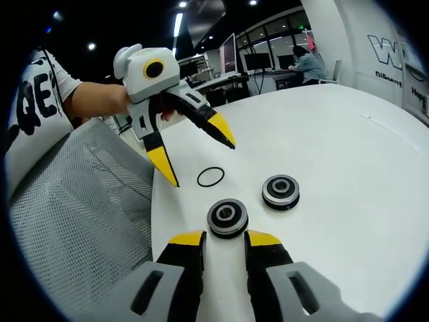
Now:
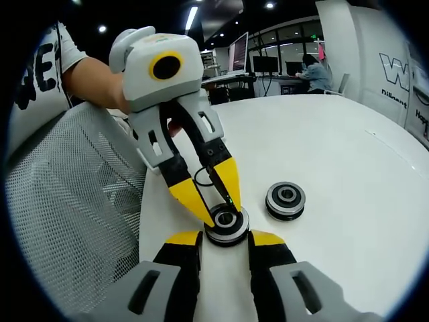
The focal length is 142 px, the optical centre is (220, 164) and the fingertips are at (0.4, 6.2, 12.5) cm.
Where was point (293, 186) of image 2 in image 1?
[286, 177]
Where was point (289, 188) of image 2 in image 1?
[282, 180]
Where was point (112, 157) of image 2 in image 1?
[119, 169]
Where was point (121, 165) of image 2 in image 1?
[129, 176]
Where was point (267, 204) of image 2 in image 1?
[263, 196]
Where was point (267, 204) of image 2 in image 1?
[263, 197]
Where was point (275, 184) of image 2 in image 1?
[269, 178]
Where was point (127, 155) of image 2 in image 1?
[132, 166]
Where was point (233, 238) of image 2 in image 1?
[233, 229]
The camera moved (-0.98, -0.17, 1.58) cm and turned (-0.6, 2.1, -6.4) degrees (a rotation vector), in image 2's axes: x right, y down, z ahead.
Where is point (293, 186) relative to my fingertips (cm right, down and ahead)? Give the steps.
In image 1: (286, 177)
Lens distortion: too large to triangulate
Depth ≈ 13.6 cm
Right of the camera ≈ 7.7 cm
Down from the camera ≈ 2.3 cm
Offset = (right, down, depth) − fingertips = (7.7, 2.3, 13.6) − (0.4, 6.2, 12.5) = (7.3, -3.9, 1.1) cm
Between the fingers? no
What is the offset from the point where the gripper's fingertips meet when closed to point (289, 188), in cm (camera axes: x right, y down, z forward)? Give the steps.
In image 1: (282, 180)
Lens distortion: too large to triangulate
Depth ≈ 13.3 cm
Right of the camera ≈ 7.0 cm
Down from the camera ≈ 2.4 cm
Offset = (right, down, depth) − fingertips = (7.0, 2.4, 13.3) − (0.4, 6.2, 12.5) = (6.6, -3.8, 0.8) cm
Between the fingers? no
